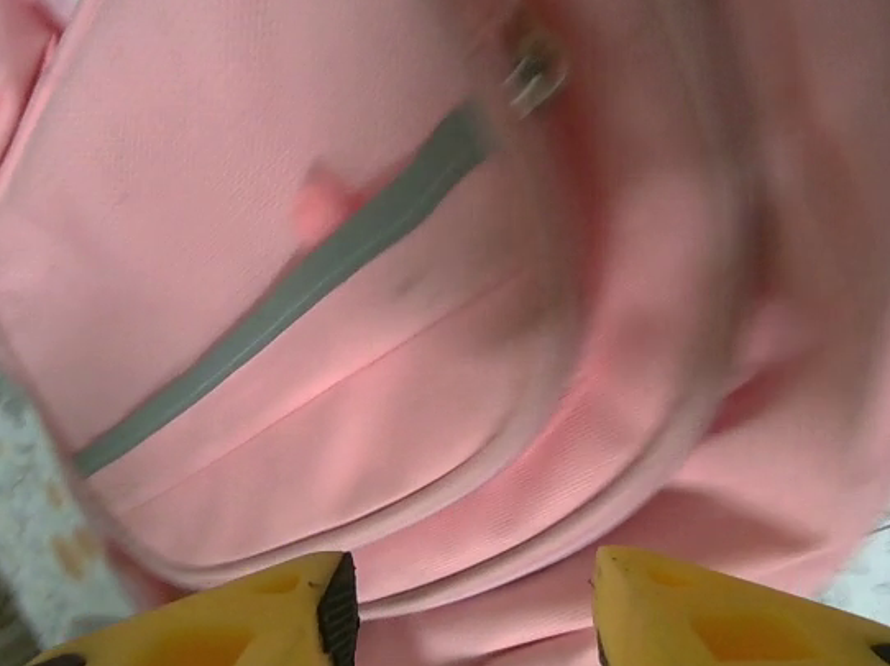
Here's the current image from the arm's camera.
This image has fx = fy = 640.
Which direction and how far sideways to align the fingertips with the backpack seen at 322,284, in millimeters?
37 mm left

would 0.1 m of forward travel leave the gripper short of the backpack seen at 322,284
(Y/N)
N

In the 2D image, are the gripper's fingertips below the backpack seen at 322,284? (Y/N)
Y

